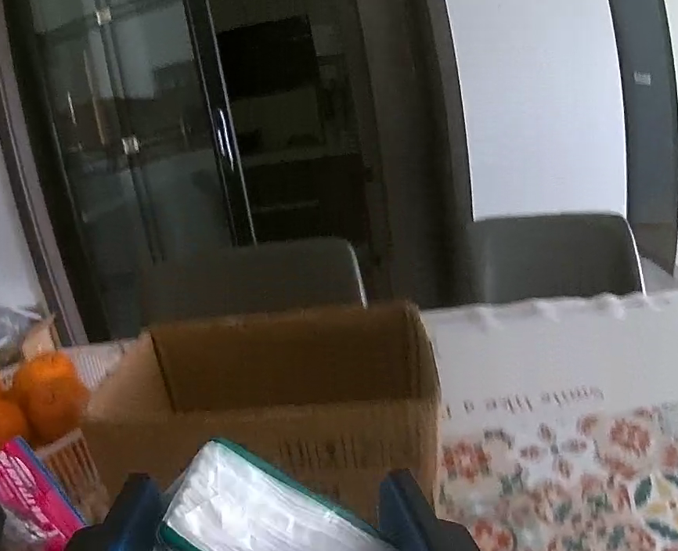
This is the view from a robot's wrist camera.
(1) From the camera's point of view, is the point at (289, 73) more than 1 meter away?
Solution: Yes
